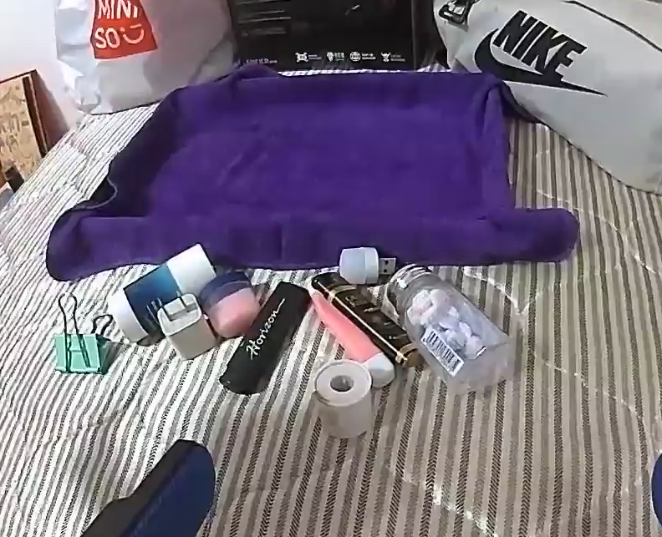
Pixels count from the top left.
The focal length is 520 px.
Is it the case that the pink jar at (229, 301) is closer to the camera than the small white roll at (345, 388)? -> no
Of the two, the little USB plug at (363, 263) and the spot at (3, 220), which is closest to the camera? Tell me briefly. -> Should be the little USB plug at (363, 263).
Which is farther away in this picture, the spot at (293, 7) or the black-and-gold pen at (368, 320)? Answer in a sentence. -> The spot at (293, 7) is further.
